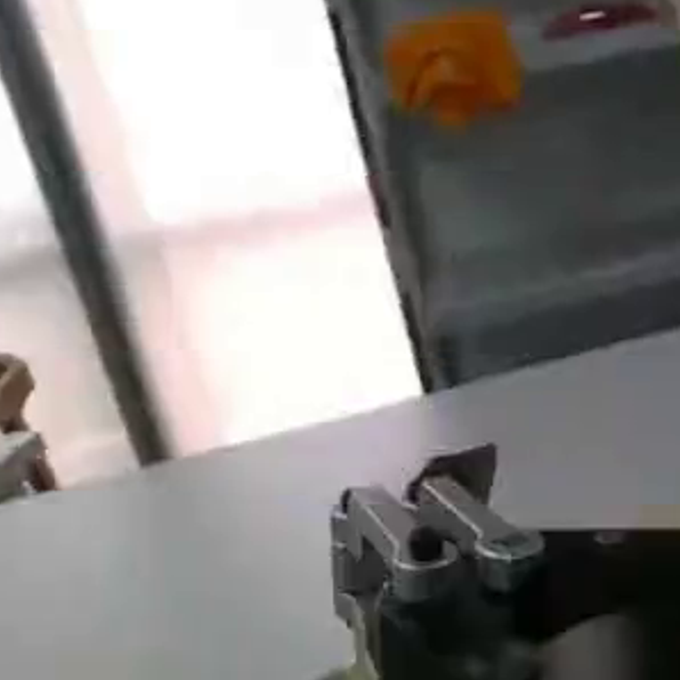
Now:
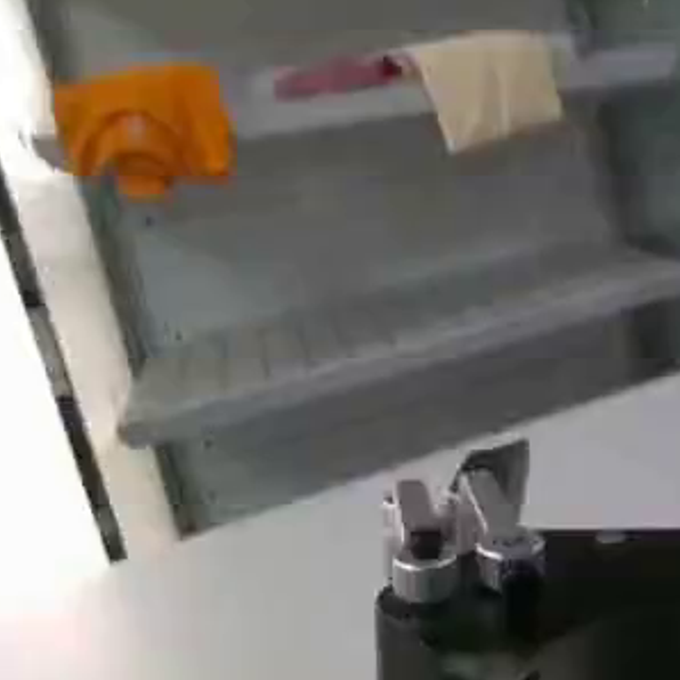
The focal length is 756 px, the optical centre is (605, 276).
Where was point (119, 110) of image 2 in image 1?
[434, 52]
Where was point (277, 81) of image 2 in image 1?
[545, 24]
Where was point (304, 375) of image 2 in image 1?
[573, 281]
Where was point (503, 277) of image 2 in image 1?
out of view
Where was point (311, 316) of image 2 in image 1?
[564, 238]
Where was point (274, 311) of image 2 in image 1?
[531, 235]
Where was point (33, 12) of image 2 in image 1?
out of view
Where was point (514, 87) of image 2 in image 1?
out of view
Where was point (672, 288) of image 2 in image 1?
out of view
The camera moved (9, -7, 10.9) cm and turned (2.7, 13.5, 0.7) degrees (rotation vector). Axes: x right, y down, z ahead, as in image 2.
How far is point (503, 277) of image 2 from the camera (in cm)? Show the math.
Match in image 1: out of view, so can't triangulate
Depth ≈ 140.3 cm
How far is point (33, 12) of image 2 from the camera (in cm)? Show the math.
Match in image 1: out of view, so can't triangulate
Depth ≈ 116.5 cm
